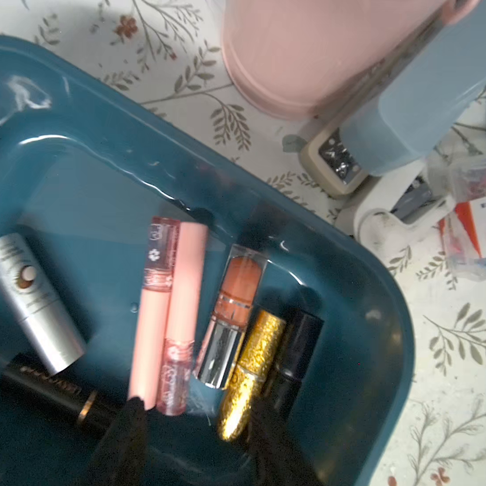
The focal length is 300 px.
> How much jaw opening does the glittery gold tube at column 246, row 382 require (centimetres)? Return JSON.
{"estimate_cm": 1.8}
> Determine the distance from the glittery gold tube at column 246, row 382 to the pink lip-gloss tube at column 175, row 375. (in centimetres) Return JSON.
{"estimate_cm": 4.1}
